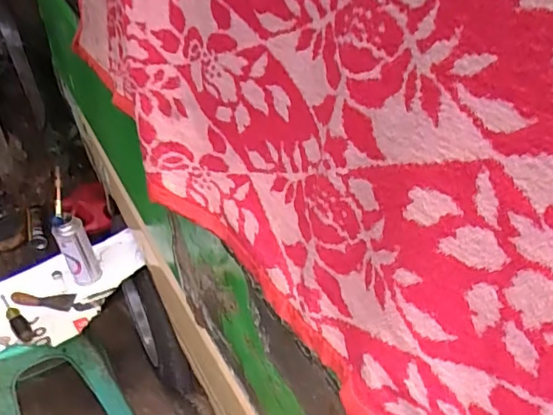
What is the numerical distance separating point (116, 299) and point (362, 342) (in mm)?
1564

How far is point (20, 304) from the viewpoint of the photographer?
1.250 metres

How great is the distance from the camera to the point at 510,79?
30.6cm

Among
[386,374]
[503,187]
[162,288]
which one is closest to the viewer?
[503,187]

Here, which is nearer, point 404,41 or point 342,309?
point 404,41

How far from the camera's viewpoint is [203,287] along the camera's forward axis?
87.0 cm

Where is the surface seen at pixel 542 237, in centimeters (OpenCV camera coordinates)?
(14.3, 1.6, 30.3)

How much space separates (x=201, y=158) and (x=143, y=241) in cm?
66.2

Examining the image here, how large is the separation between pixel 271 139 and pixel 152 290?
79.2 centimetres

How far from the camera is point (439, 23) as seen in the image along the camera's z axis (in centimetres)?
34.3

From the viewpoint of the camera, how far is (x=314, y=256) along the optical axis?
0.510 metres

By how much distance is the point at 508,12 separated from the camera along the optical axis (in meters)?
0.302

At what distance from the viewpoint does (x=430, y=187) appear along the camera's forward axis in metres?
0.369

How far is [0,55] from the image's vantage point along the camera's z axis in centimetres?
199.0

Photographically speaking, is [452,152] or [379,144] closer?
[452,152]

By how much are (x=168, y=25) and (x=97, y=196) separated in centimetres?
135.4

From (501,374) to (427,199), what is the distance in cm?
11.6

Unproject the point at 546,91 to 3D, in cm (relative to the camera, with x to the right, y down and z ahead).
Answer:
(13.8, -5.9, 28.9)

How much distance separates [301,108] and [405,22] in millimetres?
179

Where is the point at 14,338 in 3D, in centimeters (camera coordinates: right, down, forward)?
(-54.4, 27.2, 117.2)

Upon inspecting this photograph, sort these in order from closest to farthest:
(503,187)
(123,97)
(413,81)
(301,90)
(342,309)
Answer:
(503,187) → (413,81) → (342,309) → (301,90) → (123,97)

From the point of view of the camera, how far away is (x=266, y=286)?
60.1 cm

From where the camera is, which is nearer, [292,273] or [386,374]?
[386,374]
